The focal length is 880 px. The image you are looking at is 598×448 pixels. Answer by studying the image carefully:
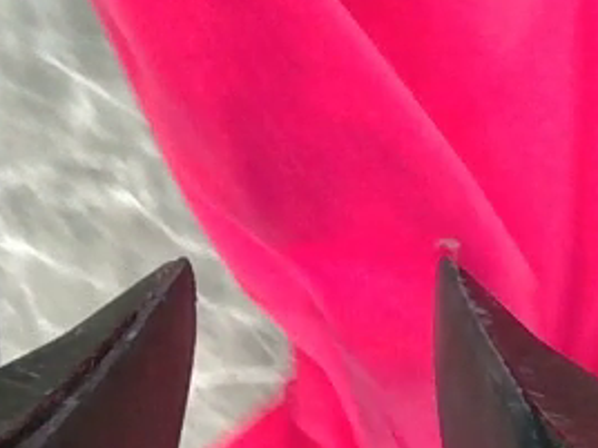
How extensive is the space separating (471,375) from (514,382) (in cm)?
1.2

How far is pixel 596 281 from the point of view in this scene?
0.196 m

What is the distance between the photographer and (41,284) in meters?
0.335

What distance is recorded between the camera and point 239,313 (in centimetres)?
30.8

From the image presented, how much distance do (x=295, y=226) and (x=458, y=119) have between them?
0.156 feet

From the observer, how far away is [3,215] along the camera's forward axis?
0.336 metres

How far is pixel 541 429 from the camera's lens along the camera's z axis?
0.264 feet

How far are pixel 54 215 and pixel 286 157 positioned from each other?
21.2 cm

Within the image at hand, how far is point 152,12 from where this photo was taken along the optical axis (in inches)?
4.60

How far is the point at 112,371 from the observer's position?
10.1cm

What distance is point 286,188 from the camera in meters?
0.139

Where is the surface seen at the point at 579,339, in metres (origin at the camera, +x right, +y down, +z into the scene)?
(0.064, 0.026, 0.198)

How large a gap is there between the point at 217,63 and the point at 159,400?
48mm

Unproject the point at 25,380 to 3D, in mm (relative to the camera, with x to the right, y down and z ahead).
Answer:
(-29, 17, 97)

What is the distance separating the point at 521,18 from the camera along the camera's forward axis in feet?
0.579

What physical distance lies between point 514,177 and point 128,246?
0.176 metres

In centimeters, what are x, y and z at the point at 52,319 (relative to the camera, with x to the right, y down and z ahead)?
(-9.2, 3.6, 33.5)

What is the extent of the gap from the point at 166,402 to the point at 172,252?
7.29 inches
